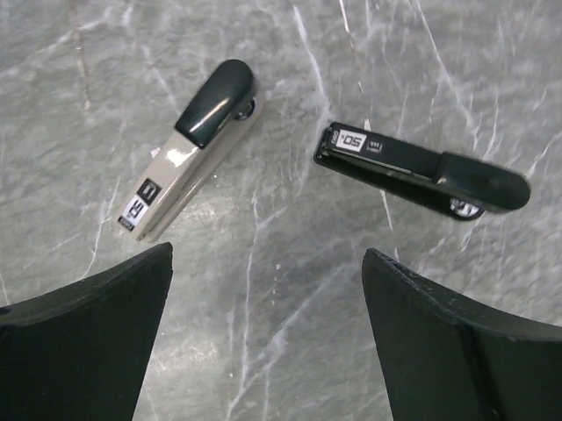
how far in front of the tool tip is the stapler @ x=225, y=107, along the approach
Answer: 11.5 centimeters along the approach axis.
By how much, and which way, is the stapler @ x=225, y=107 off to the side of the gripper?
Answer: About 3.2 centimeters left, I think.
